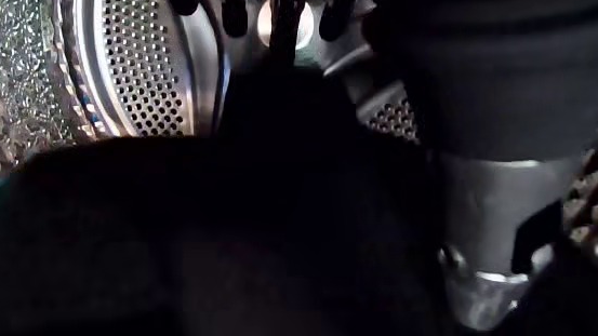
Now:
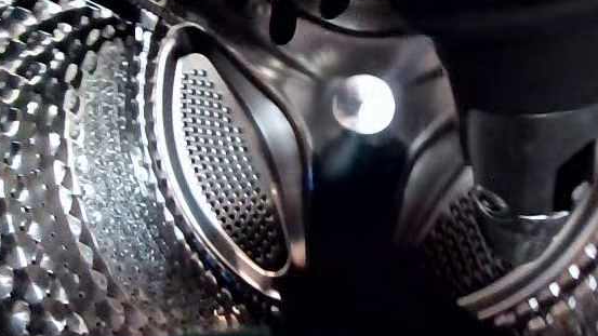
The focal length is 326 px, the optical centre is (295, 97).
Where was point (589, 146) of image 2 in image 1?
on the gripper
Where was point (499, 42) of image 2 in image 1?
on the gripper
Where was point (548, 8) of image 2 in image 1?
on the gripper
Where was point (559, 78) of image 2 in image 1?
on the gripper
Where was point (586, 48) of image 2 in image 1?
on the gripper
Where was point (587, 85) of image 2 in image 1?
on the gripper
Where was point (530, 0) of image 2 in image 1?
on the gripper
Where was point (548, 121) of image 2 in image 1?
on the gripper
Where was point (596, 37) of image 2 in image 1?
on the gripper
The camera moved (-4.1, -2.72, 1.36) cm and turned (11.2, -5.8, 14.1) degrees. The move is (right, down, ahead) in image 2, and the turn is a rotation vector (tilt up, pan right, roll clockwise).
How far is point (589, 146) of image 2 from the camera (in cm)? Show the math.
In image 1: it moves with the camera, so can't triangulate
Depth by eye: about 6.8 cm
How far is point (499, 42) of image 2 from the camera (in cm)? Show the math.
In image 1: it moves with the camera, so can't triangulate
Depth by eye: about 6.7 cm
